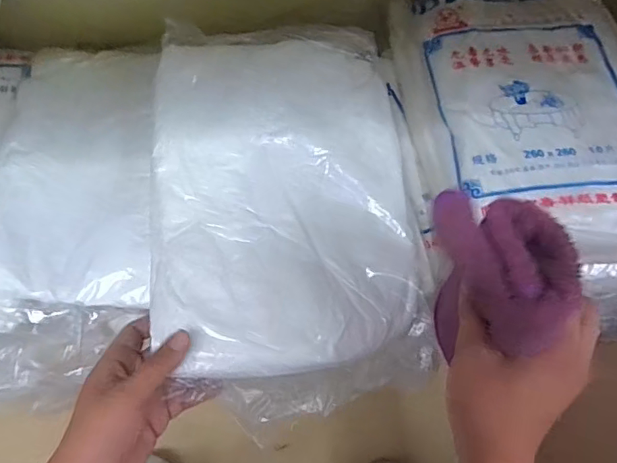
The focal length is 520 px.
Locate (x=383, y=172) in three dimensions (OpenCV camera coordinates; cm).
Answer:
(6.8, -5.4, 48.4)

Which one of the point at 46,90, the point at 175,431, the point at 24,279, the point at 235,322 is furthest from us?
the point at 175,431

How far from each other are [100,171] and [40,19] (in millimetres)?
199

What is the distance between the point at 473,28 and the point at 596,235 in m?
0.24

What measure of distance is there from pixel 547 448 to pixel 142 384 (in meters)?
0.51

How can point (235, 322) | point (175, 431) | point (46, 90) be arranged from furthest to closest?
point (175, 431)
point (46, 90)
point (235, 322)

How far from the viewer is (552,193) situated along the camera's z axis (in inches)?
18.31

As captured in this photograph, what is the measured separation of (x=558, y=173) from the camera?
472 millimetres

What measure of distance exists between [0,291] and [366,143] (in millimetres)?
370

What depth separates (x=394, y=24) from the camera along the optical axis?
595 mm

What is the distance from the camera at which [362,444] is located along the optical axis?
88.4 centimetres

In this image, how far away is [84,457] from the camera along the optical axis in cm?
34.6

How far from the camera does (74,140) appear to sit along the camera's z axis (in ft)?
1.77

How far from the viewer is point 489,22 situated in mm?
547

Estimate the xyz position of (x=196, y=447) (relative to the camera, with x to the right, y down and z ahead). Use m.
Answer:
(-0.196, 0.378, 0.898)

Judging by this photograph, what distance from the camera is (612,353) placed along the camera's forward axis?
0.60m

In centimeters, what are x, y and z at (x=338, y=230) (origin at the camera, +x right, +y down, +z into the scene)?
(2.6, -0.1, 46.1)

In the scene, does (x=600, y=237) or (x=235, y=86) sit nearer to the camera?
(x=600, y=237)

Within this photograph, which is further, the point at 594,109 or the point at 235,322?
the point at 594,109

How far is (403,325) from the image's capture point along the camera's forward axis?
1.452 feet

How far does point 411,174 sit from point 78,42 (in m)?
0.42

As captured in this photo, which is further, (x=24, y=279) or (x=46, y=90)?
(x=46, y=90)

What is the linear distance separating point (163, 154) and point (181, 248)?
0.10m
